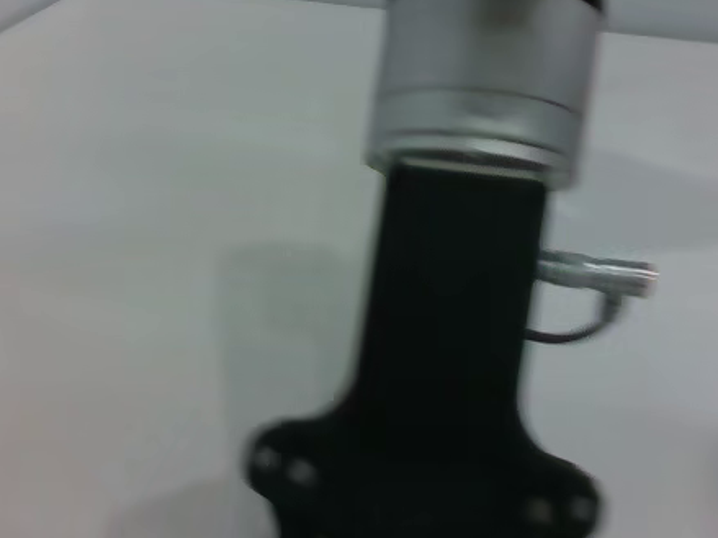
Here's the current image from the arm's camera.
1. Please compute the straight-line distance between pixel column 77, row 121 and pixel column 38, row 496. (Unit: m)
Looks like 0.326 m.
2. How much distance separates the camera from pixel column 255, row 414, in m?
I'd say 0.386 m.
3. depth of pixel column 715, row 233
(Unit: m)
About 0.538 m from the camera.
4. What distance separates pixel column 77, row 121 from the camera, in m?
Maybe 0.612 m.
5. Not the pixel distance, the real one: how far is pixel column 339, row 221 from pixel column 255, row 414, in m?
About 0.164 m apart.
